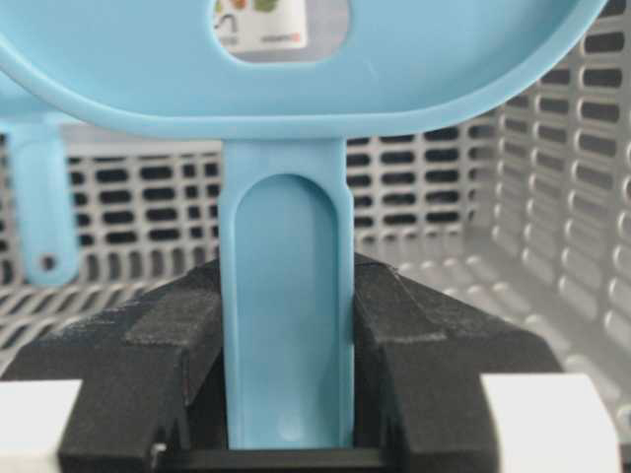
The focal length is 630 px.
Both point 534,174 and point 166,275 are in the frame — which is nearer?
point 534,174

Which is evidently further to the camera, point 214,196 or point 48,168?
point 214,196

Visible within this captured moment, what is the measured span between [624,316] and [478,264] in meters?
0.130

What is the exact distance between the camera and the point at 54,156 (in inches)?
12.20

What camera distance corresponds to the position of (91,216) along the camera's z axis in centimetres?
42.4

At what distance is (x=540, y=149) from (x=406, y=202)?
106 mm

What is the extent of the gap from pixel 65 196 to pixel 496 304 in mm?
244

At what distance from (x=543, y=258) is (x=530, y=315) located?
1.44 inches

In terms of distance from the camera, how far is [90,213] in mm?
423

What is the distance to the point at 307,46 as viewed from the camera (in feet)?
1.058

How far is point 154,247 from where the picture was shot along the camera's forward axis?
1.417 feet

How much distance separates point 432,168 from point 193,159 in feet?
0.527

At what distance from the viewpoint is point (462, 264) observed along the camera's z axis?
41.8 cm

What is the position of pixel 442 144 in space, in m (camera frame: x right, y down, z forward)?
(0.093, -0.059, 0.421)

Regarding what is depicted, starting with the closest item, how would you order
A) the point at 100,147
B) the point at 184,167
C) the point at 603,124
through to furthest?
the point at 603,124 → the point at 100,147 → the point at 184,167

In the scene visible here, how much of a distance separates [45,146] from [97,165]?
4.30 inches

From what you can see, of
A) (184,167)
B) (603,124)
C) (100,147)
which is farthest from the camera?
(184,167)

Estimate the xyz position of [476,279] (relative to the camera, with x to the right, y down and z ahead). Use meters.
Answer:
(0.109, 0.030, 0.396)

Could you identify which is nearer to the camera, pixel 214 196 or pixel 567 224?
pixel 567 224

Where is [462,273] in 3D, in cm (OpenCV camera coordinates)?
(10.3, 2.7, 40.6)

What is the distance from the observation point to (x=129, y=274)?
0.431 m

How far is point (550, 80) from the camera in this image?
34.7 cm

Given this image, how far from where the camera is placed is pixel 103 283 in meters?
0.424
